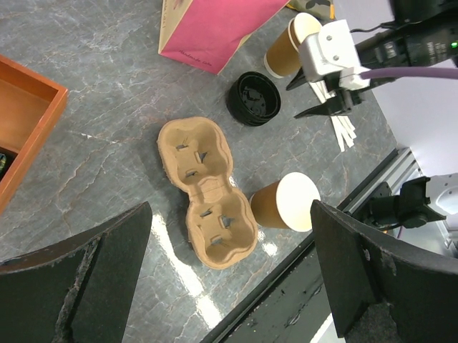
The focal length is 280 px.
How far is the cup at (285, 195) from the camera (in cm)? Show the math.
Real size ~ 8.0 cm
Opposite edges: (281, 228), (289, 173)
Size in the image = sqrt((289 - 281)**2 + (228 - 173)**2) = 56 px
Depth = focal length * real size / size in the image = 280 * 8.0 / 56 = 40.0 cm
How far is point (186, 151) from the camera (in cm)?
43.4
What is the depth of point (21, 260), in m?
0.08
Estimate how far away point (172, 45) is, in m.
0.43
